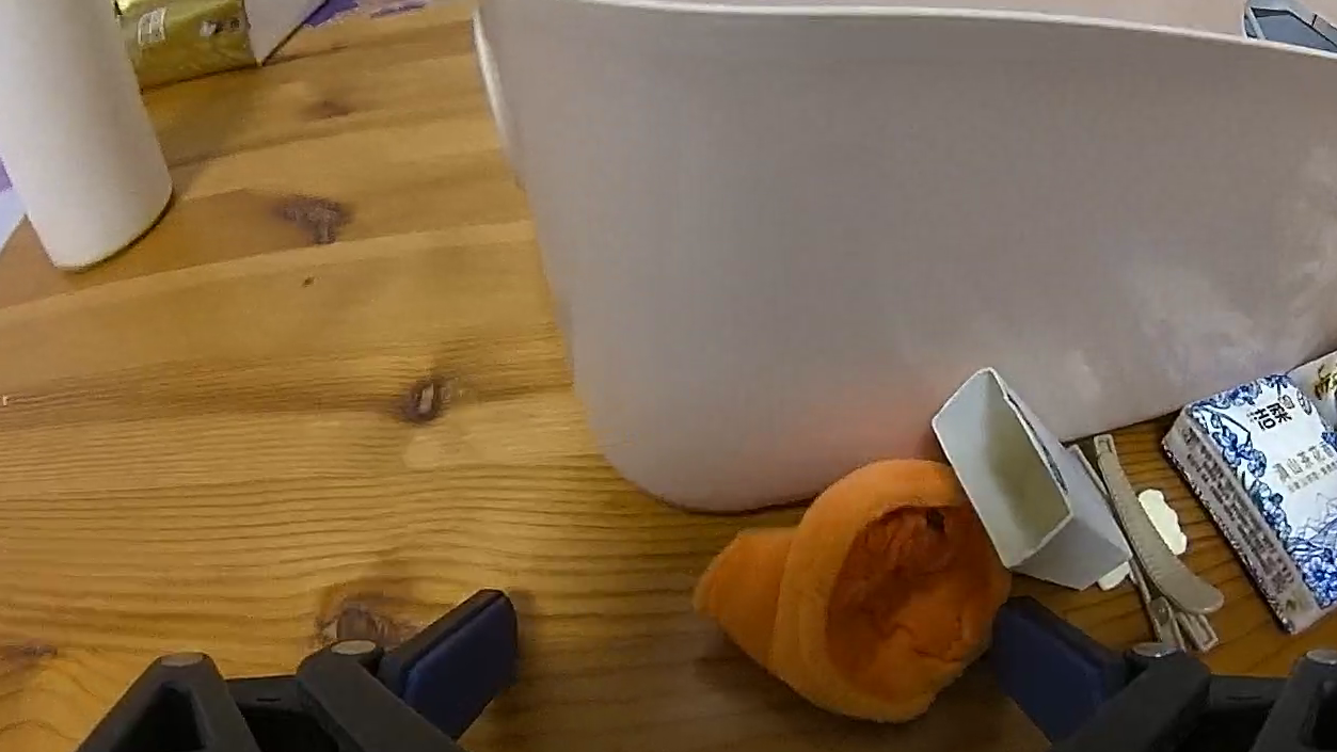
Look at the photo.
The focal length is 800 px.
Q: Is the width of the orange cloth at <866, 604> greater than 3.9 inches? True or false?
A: False.
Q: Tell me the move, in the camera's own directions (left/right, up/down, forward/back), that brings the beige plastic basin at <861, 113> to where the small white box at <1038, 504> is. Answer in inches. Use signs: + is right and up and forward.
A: (+1.3, -2.0, +1.3)
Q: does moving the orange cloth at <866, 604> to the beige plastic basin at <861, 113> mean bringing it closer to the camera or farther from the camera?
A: closer
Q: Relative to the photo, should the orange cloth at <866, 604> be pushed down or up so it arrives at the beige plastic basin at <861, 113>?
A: up
